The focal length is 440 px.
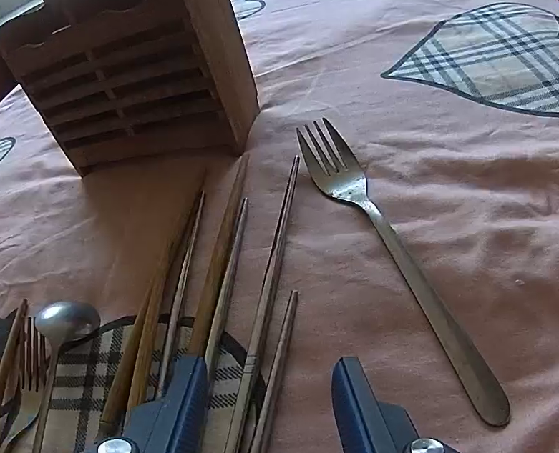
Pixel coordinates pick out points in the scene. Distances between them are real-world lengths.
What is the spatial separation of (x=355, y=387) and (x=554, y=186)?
16.8cm

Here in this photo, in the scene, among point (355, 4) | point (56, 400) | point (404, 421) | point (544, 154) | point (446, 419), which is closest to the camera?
point (404, 421)

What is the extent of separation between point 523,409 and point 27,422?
8.80 inches

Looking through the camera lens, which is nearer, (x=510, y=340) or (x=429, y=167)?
(x=510, y=340)

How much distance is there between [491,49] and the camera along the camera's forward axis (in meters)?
0.306

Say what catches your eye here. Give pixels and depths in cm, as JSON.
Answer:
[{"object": "small metal spoon", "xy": [63, 324], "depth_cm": 20.6}, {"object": "shiny metal fork", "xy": [411, 268], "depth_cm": 18.7}]

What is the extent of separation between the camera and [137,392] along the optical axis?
0.171 metres

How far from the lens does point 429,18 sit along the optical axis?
1.224 feet

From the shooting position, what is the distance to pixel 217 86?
0.257 m

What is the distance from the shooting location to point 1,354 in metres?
0.216

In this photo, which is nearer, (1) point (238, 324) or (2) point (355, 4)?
(1) point (238, 324)

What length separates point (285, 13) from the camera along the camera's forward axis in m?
0.474

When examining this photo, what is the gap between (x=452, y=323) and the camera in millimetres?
164

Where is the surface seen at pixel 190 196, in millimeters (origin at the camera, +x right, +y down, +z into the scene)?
(-54, -19, 265)

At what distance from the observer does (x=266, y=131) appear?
29.8 centimetres

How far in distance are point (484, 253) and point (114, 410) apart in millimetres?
178

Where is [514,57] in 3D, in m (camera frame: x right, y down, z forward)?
(0.183, -0.133, 0.290)

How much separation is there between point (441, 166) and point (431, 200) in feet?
0.093
